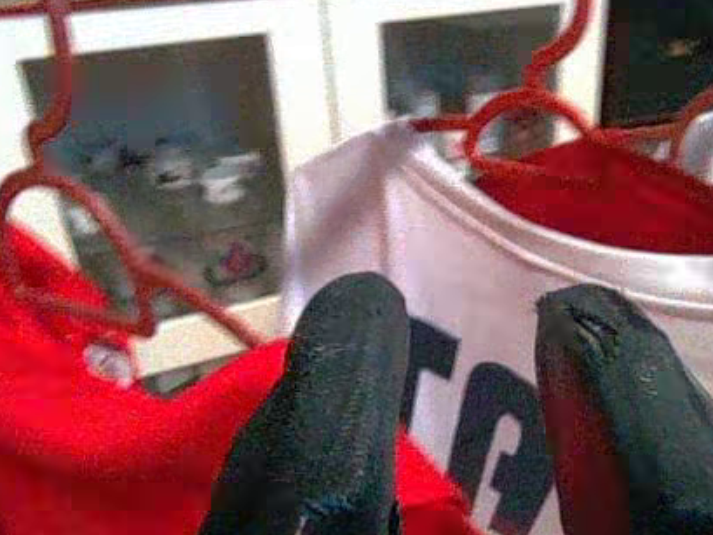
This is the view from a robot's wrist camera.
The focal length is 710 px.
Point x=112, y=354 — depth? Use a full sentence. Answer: Looking through the camera, point x=112, y=354 is about 31.6 centimeters away.
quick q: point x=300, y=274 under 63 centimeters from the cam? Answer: yes
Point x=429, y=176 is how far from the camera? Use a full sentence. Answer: The depth of point x=429, y=176 is 35.6 centimeters.
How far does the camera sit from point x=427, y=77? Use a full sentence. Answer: Point x=427, y=77 appears at a camera distance of 86.9 centimeters.
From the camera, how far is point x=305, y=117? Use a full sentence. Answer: Point x=305, y=117 lies at roughly 80.3 centimeters from the camera.
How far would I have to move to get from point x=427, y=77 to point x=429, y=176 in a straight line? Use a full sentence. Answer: A straight line from point x=427, y=77 to point x=429, y=176 would be 54.9 centimeters long.
